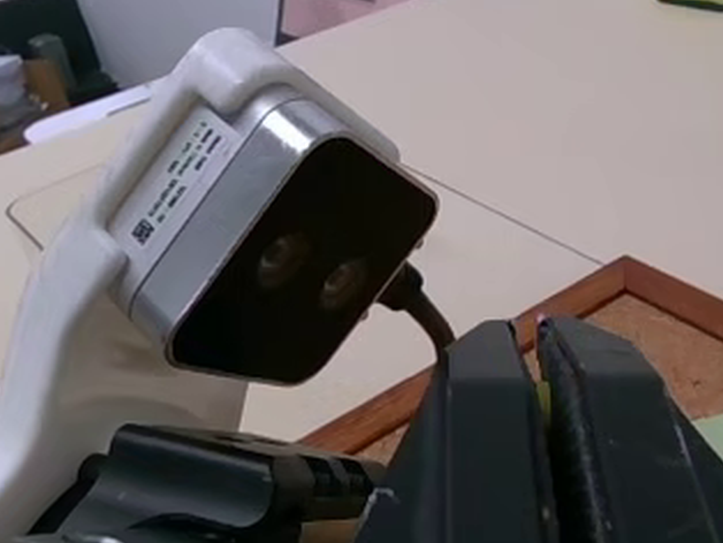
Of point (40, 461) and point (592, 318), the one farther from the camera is point (592, 318).
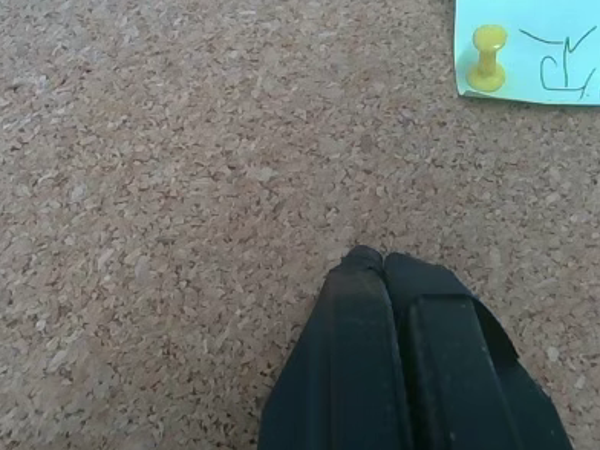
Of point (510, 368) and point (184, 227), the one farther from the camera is point (184, 227).
